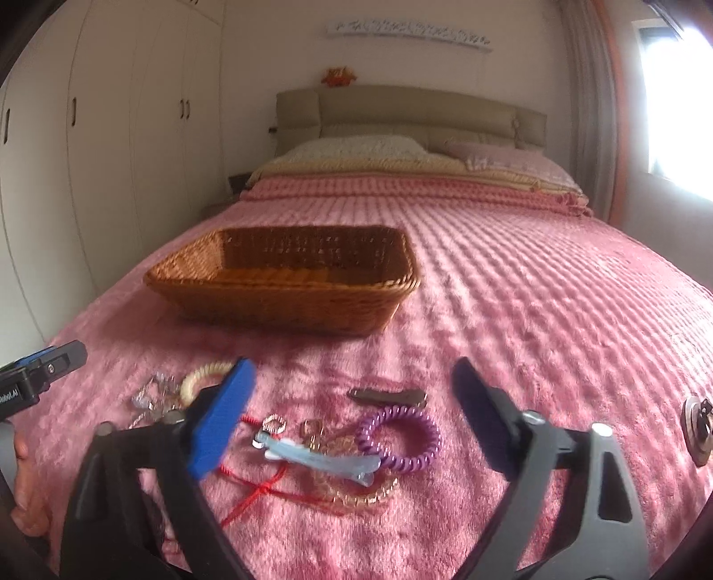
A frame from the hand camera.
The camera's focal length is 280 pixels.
**Question:** What's the depth to the surface at (186, 140)? Measure in centimeters.
**Answer:** 128.1 cm.

**Question:** The woven wicker basket near (285, 308) — depth? Measure in centimeters.
**Answer:** Its depth is about 22.8 cm.

**Question:** Which is closest to the camera between the surface at (452, 352) and the surface at (217, 391)?
**Answer:** I'd say the surface at (217, 391).

**Question:** Which is nearer to the camera, would you say: the surface at (371, 309) or the surface at (549, 124)?
**Answer:** The surface at (371, 309).

